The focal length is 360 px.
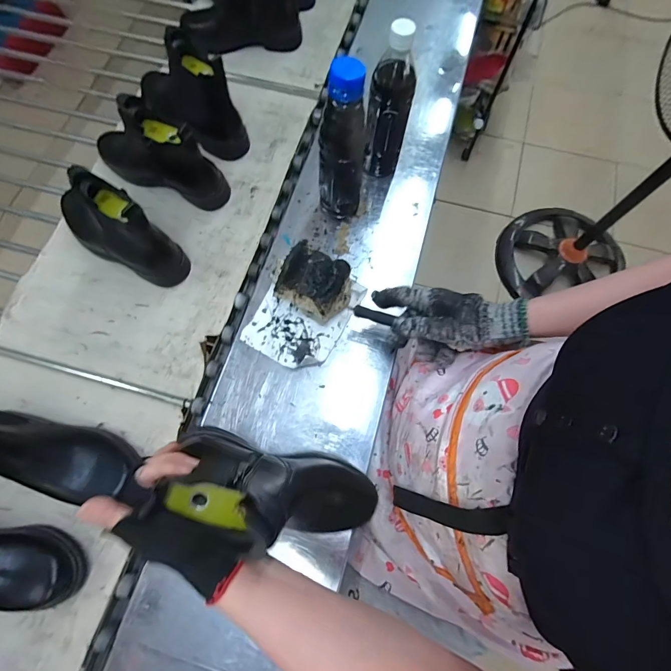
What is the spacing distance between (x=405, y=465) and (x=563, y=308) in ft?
0.818

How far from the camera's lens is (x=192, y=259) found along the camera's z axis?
0.595 m

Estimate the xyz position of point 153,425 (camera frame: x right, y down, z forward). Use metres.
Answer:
(-0.259, 0.129, 0.516)

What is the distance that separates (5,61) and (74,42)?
0.457 feet

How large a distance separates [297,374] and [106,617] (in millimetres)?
372

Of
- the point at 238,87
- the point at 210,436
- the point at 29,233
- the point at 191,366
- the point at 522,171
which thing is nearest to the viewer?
the point at 210,436

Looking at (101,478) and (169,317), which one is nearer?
(101,478)

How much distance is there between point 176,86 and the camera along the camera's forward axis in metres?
0.571

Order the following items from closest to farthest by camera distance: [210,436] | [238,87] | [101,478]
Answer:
[210,436]
[101,478]
[238,87]

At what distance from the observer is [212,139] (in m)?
0.627

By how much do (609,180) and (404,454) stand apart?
165.6 centimetres

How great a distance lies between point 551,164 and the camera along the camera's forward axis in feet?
4.965

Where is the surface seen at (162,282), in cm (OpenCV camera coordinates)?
(-27.0, -8.3, 56.6)

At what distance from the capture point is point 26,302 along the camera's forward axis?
1.860 feet

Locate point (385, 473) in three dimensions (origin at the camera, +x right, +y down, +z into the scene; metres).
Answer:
(0.071, 0.195, 0.512)

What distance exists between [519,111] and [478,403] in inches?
57.81

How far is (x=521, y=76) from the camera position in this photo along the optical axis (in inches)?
47.01

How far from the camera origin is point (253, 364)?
511 mm

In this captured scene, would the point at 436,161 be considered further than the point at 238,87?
No

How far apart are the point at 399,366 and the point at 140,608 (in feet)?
1.441

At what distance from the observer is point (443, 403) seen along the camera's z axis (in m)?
0.405

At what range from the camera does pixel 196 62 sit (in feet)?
1.807

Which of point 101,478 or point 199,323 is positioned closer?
point 101,478
